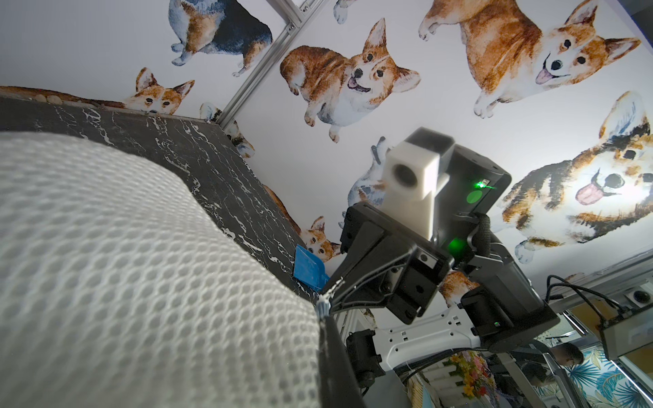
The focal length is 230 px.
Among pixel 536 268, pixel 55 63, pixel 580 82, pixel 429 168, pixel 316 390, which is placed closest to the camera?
pixel 316 390

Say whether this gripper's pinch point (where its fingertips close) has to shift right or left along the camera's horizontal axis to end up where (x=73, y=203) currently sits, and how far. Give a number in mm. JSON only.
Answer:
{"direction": "left", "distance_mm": 66}

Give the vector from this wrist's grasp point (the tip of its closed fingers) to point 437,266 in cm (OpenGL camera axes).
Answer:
(10.7, -0.7, -11.2)

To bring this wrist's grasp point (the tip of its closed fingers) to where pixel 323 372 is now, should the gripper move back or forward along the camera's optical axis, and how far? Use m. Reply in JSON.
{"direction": "back", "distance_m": 0.028}

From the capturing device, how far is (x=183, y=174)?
560 mm

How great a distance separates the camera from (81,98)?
475mm

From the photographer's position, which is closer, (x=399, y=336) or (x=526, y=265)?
(x=399, y=336)

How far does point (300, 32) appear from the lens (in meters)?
0.719

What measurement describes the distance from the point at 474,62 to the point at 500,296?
0.543 meters

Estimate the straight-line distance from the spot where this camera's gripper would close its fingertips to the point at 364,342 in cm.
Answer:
48.6

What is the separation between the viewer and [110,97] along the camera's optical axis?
1.689ft

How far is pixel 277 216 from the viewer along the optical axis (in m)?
0.764

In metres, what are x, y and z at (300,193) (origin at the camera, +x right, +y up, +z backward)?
(-0.070, 0.021, -0.822)

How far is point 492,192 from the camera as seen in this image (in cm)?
26.3

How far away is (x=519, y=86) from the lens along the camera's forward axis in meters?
0.574

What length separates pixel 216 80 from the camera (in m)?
0.683

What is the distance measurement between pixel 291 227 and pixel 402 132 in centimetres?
45.6

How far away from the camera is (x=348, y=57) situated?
689 mm

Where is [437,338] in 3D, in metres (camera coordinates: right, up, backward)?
(0.238, -0.262, -0.458)

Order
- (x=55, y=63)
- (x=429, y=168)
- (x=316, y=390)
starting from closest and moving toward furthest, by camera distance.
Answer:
(x=316, y=390), (x=429, y=168), (x=55, y=63)

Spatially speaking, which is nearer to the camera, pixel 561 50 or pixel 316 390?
pixel 316 390

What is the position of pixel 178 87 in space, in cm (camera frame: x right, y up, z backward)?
(-37.9, 28.2, -61.2)

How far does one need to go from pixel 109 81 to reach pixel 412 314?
692mm

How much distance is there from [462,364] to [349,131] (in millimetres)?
827

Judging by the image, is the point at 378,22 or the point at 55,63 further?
the point at 378,22

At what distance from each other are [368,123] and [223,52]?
1.481ft

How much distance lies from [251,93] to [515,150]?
0.815 m
